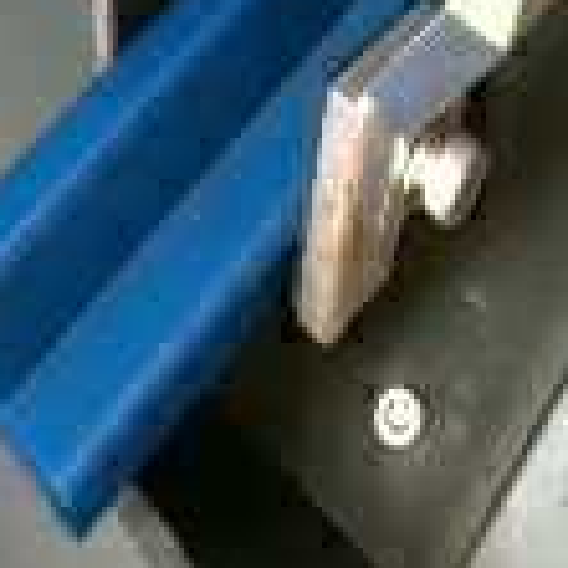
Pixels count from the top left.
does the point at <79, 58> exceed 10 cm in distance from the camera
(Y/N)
Y

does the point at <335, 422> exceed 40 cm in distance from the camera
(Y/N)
N

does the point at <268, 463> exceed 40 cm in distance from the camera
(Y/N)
N

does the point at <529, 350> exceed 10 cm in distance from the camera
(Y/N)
Y

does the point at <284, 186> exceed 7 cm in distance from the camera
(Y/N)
Y

